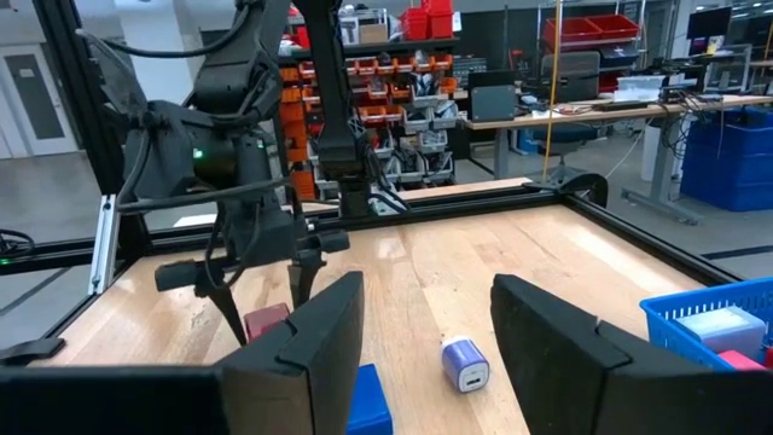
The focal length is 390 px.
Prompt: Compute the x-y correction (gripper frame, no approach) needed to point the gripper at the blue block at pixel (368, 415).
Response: It's 2.5 cm to the left and 17.9 cm down in the gripper's frame.

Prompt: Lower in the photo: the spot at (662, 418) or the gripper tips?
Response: In the photo, the spot at (662, 418) appears lower than the gripper tips.

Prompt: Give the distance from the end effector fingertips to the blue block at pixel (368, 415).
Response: My estimate: 21.8 cm.

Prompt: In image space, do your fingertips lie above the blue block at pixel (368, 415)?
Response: Yes.

